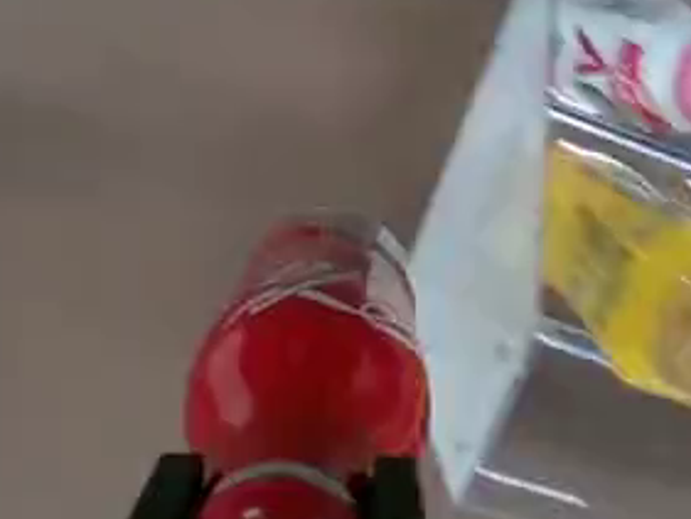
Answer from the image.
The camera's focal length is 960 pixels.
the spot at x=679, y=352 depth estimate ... 30.8 cm
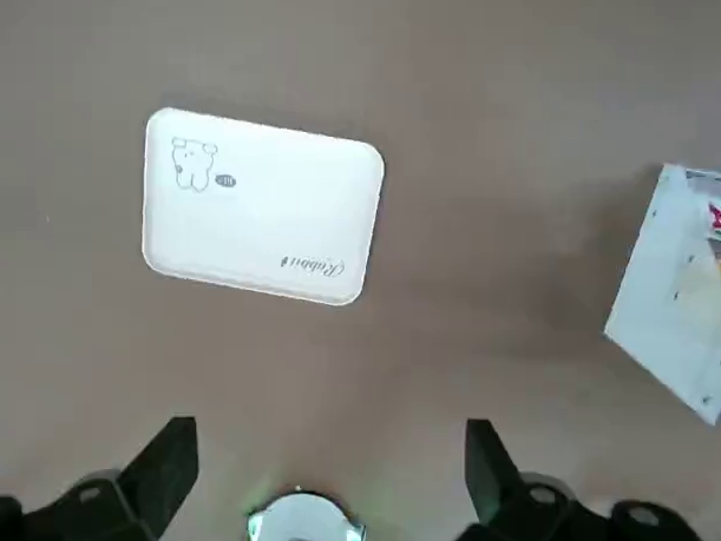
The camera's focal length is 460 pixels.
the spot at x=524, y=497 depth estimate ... 9.5 cm
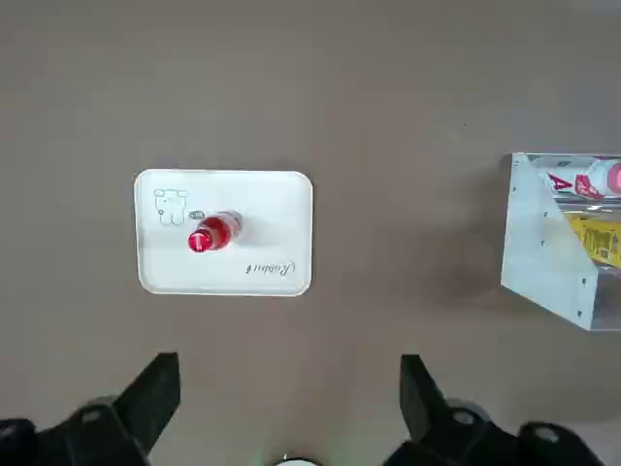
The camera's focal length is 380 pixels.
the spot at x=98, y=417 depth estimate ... 9.6 cm
